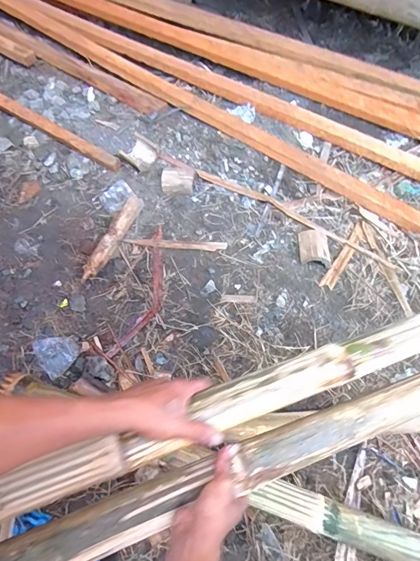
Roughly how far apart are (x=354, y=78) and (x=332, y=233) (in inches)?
22.54

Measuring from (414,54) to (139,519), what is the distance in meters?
1.684

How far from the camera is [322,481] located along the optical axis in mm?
884

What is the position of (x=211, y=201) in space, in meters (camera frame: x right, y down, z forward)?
(0.005, -0.255, 1.211)

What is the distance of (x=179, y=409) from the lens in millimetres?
450

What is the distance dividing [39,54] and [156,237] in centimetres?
95.6

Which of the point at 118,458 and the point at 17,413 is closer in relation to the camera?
the point at 17,413

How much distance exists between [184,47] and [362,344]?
1336 millimetres

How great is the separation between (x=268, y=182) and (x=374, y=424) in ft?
2.841

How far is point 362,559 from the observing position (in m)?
0.827

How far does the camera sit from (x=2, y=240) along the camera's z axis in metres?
1.150

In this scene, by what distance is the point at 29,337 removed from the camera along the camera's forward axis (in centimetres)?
105.4

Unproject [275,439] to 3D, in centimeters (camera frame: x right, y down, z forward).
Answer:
(9.3, 22.4, 52.9)

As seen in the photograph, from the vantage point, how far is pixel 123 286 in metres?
1.118

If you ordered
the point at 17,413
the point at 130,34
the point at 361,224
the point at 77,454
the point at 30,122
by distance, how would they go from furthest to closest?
the point at 130,34
the point at 30,122
the point at 361,224
the point at 77,454
the point at 17,413

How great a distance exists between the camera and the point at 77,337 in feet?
3.487

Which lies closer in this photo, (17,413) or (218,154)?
(17,413)

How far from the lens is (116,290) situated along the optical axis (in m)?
1.115

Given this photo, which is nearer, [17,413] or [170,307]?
[17,413]

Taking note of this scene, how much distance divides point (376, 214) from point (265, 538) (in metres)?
0.953

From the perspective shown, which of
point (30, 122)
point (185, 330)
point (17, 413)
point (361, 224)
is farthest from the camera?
point (30, 122)

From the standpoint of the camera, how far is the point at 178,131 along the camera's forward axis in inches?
51.54

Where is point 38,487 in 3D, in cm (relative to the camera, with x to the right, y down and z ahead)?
(-19.4, 23.4, 42.4)
